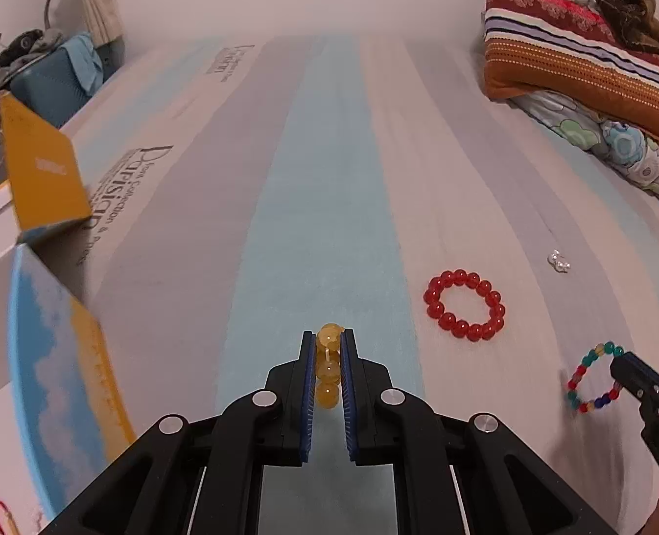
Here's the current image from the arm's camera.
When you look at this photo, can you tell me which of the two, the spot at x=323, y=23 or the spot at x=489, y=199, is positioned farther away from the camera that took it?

spot at x=323, y=23

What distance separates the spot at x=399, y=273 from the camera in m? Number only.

0.263

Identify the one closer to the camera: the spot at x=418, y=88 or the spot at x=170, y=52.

spot at x=418, y=88

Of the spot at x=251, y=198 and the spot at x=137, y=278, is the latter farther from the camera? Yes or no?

No

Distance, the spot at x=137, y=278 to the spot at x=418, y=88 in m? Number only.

0.666

